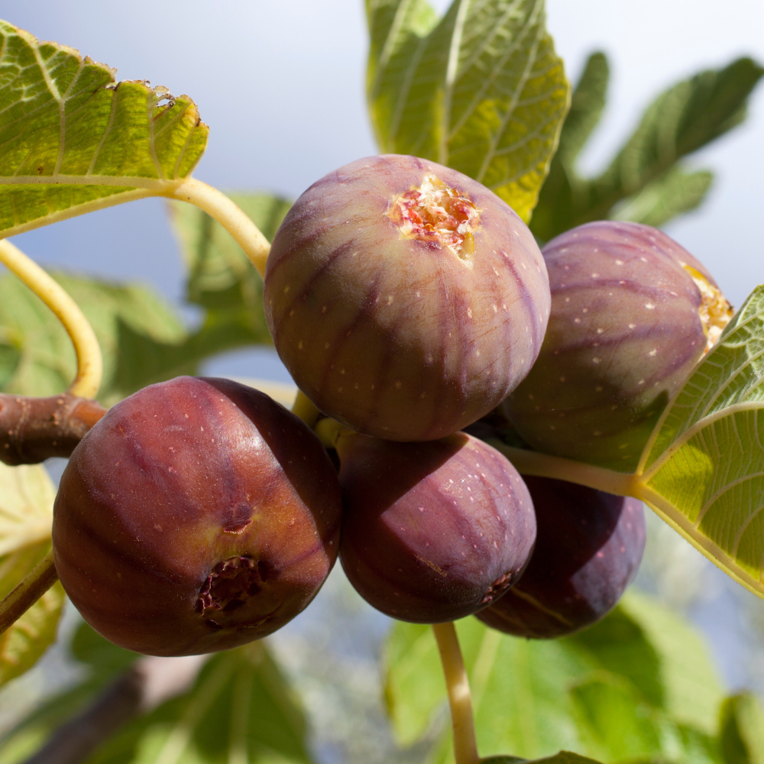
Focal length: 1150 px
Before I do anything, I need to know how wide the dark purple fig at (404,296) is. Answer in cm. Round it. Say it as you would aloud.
five centimetres
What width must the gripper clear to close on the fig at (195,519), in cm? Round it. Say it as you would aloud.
five centimetres
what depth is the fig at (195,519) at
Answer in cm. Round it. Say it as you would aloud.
eighteen centimetres
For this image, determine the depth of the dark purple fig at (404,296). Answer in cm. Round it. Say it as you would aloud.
eighteen centimetres
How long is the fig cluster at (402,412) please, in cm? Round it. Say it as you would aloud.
twelve centimetres
